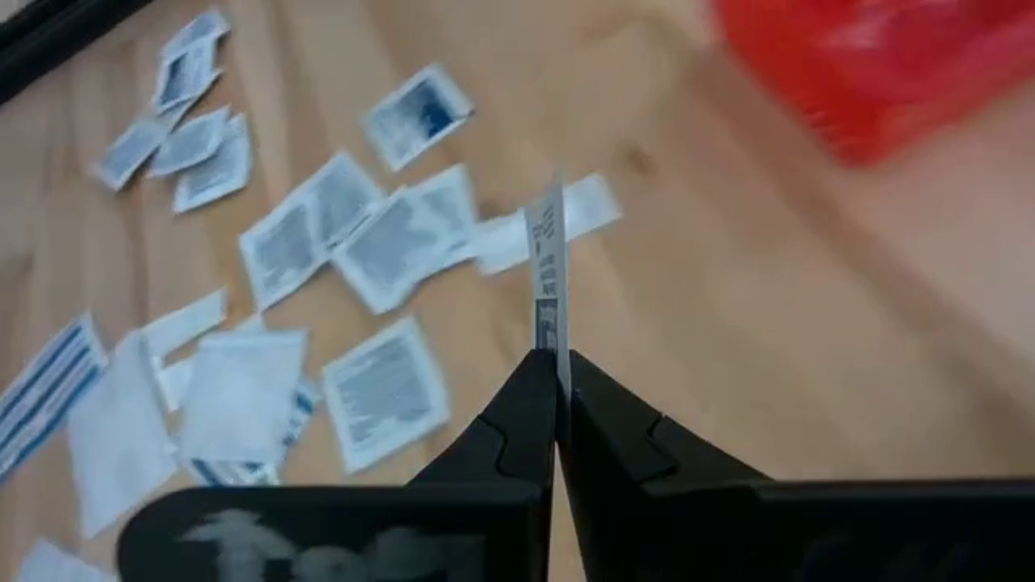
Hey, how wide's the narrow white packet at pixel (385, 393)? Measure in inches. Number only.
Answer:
1.9
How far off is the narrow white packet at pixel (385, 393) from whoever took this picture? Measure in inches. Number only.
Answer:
8.5
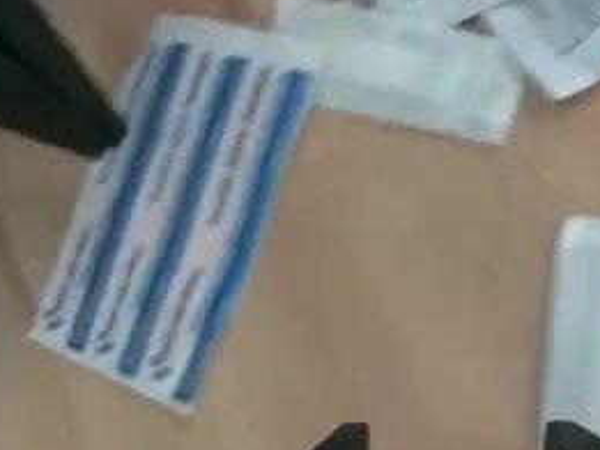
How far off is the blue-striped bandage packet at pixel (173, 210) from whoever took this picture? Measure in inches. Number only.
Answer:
7.0
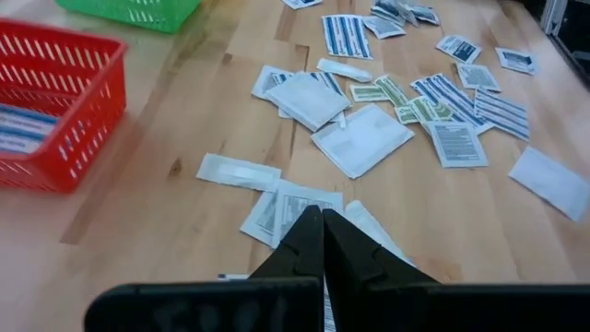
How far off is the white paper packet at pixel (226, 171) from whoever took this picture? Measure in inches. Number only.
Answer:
8.9
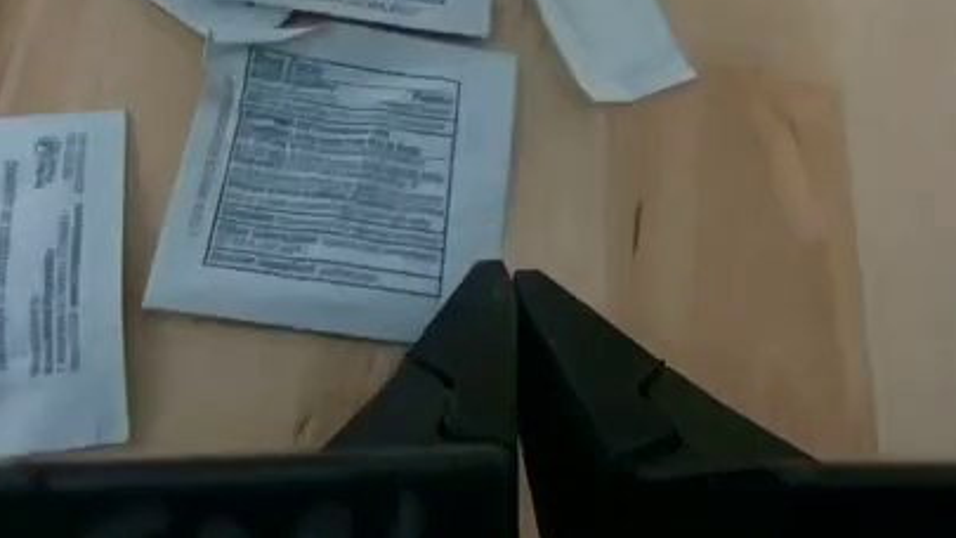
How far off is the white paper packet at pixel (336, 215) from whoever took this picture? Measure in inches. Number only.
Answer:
4.5
